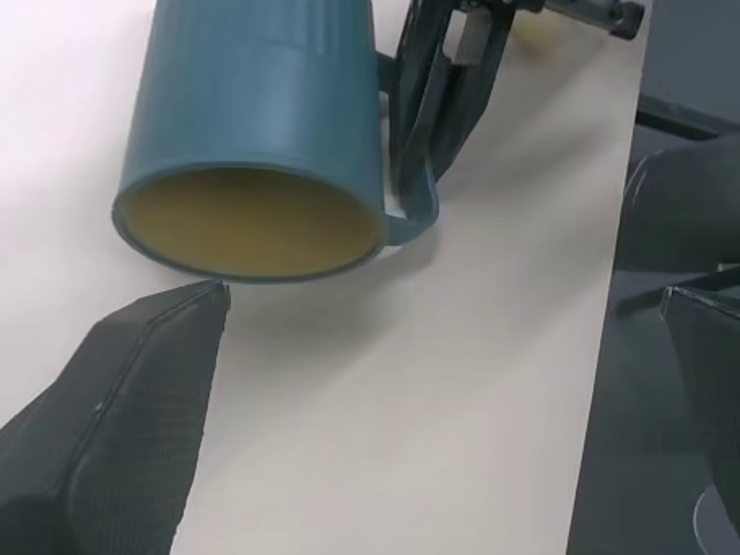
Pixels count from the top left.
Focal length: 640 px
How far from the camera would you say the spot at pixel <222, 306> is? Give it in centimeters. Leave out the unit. 9.9
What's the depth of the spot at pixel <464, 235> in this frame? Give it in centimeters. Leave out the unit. 24.3
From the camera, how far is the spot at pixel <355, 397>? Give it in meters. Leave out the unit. 0.219
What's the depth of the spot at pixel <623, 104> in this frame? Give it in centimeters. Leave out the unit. 27.0
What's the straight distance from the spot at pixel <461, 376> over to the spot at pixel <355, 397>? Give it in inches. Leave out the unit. 1.5
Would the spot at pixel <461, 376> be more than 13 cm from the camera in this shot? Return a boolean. True
